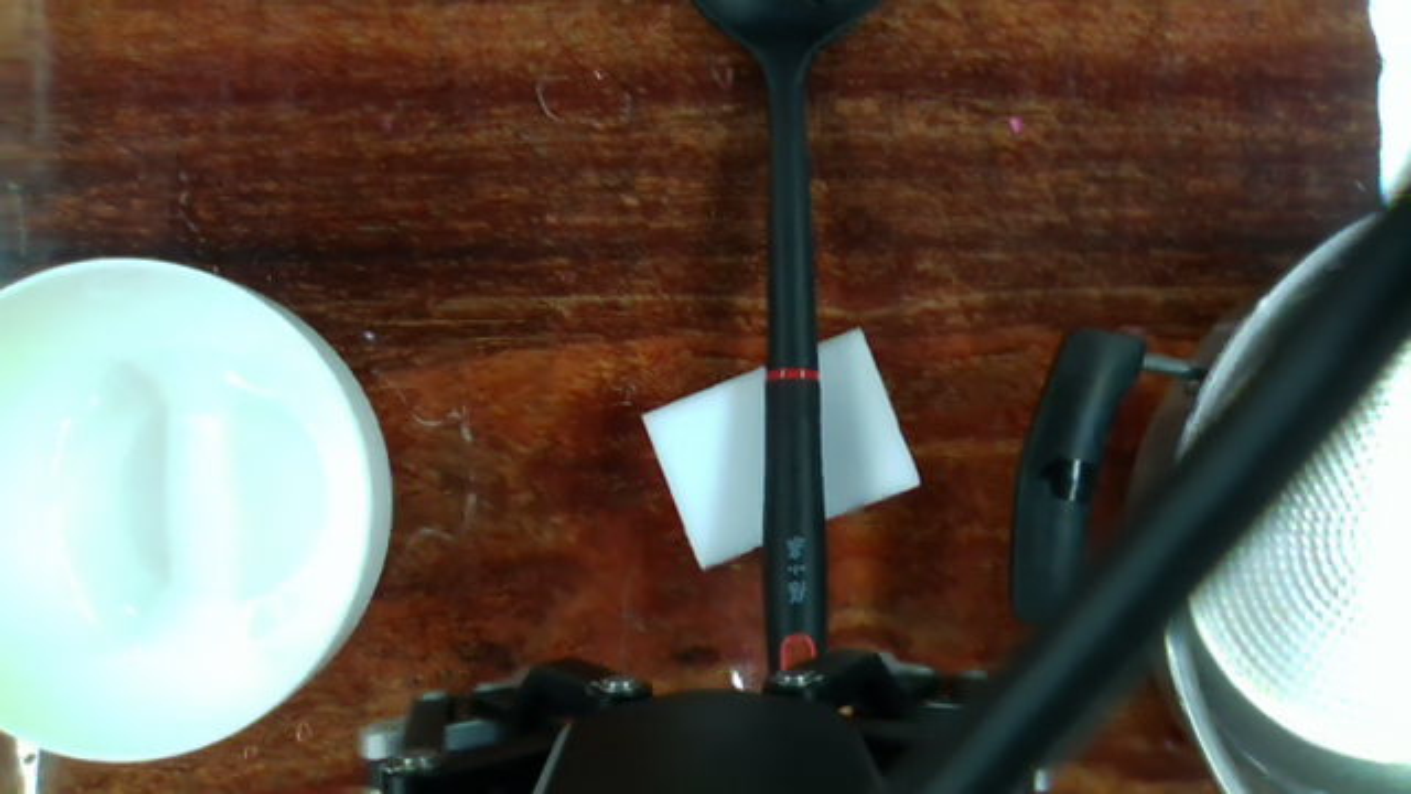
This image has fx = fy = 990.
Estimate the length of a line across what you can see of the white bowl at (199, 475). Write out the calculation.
Physical size ≈ 17.5 cm
Opposite edges: (195, 270), (195, 748)
Apparent size = 748 − 270 = 478 px
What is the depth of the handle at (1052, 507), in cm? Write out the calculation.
Physical size ≈ 10.2 cm
Opposite edges: (1020, 620), (1103, 334)
Apparent size = √((1103 − 1020)² + (620 − 334)²) = 298 px
Distance from the camera = focal length × physical size / apparent size = 990 × 10.2 / 298 = 33.9 cm
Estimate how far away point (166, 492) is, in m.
0.438
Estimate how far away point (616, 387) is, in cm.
44.8
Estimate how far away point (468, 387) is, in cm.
44.8
